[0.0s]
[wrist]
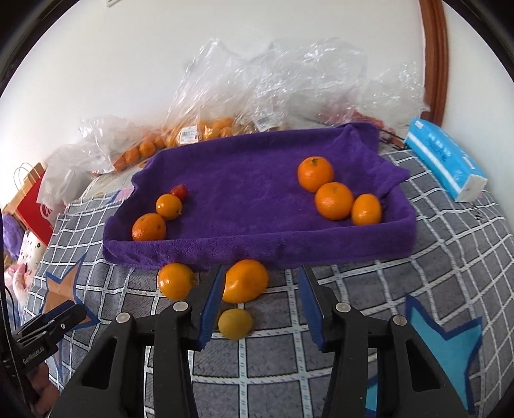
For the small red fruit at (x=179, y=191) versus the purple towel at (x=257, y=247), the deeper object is the small red fruit.
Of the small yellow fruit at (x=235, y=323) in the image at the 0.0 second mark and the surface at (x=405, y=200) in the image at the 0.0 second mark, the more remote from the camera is the surface at (x=405, y=200) in the image at the 0.0 second mark.
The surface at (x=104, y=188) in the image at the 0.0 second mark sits 33 cm from the camera.
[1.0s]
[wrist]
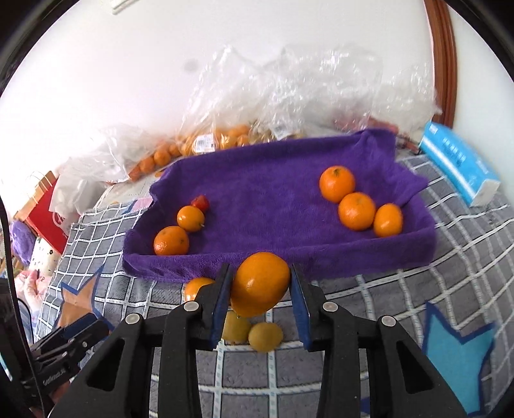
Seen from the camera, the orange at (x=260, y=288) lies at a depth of 10 cm.
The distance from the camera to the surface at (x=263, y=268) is 11 cm.
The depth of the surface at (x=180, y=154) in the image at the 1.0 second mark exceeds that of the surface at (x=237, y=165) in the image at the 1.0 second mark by 11 cm.
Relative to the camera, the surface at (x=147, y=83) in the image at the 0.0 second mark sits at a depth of 35 cm.
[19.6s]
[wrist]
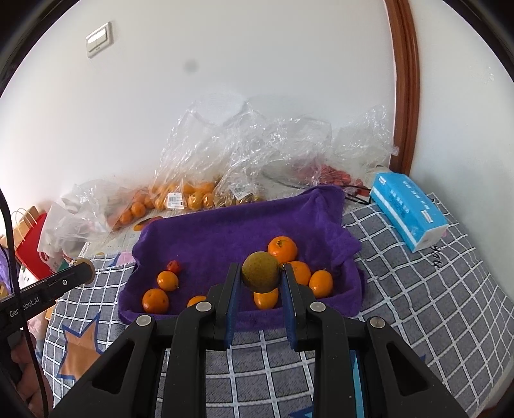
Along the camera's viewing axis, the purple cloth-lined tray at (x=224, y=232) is 36 cm out.
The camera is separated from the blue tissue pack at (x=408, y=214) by 26 cm.
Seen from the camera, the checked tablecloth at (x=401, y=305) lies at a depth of 19 cm.
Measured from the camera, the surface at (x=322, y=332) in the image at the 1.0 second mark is 7 cm away.
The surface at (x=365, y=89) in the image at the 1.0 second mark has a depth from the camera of 23 cm.
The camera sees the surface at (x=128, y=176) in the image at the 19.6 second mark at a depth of 47 cm.
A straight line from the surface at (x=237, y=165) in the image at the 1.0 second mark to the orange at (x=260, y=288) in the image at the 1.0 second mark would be 24 cm long.
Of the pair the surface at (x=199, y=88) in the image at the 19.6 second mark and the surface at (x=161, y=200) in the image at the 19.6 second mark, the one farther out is the surface at (x=161, y=200) in the image at the 19.6 second mark.
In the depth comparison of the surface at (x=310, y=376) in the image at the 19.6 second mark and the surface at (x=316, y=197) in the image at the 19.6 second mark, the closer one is the surface at (x=310, y=376) in the image at the 19.6 second mark.
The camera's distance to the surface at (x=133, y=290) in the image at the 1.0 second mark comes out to 19 cm.
